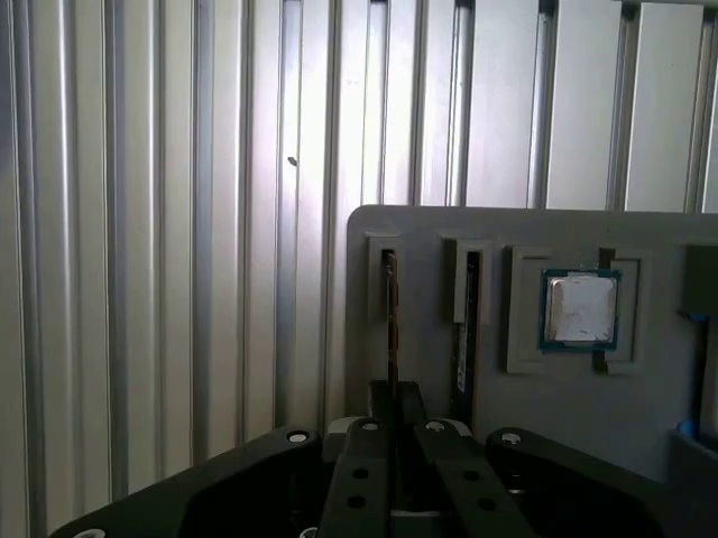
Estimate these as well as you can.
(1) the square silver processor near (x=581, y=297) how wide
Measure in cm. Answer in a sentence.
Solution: Measured across, the square silver processor near (x=581, y=297) comes to 3.2 cm.
